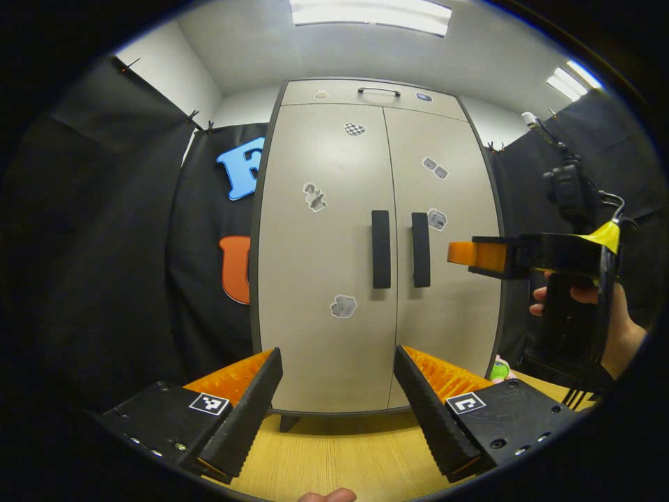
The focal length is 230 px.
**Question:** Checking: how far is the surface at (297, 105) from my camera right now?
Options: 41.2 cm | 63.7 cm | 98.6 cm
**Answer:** 41.2 cm

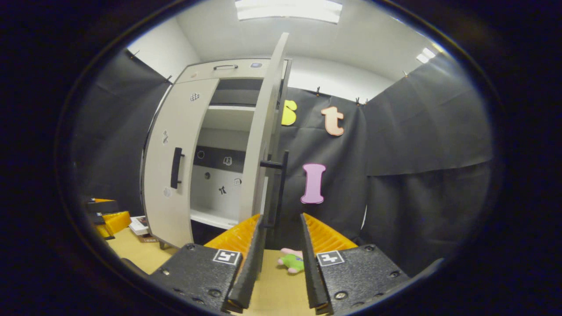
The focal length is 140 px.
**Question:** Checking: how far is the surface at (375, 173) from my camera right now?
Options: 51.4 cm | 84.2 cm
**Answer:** 84.2 cm

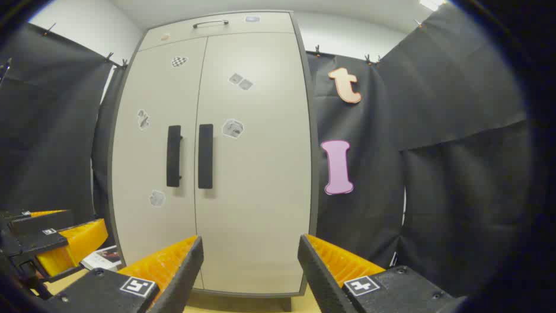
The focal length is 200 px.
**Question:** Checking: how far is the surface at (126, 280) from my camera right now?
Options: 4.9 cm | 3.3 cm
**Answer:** 4.9 cm

